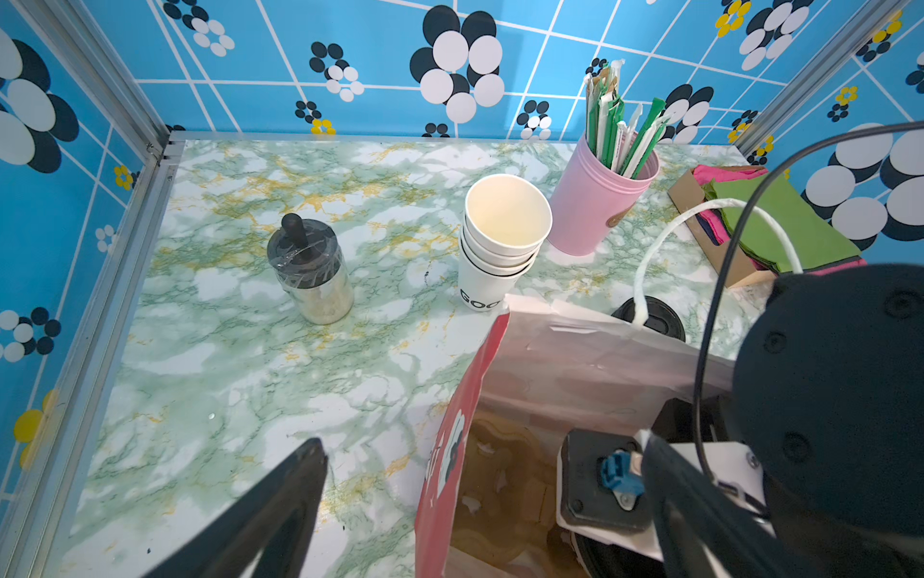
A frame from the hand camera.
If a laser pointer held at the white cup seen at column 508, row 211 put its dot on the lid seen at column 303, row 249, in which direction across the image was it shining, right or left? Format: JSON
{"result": "left"}
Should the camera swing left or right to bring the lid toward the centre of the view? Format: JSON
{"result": "left"}
